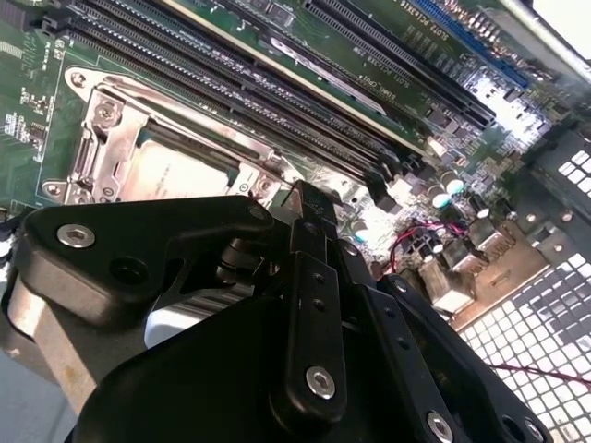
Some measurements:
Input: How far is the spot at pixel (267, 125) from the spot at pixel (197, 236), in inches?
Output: That's roughly 3.0 inches.
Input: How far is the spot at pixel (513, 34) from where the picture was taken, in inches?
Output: It's 3.2 inches away.
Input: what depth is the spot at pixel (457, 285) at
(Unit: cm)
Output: Somewhere near 19.3 centimetres.
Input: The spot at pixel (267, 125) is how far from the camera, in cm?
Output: 15.0 centimetres from the camera.
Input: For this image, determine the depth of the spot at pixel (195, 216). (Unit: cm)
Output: I'd say 9.5 centimetres.
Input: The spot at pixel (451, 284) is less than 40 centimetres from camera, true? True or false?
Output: True
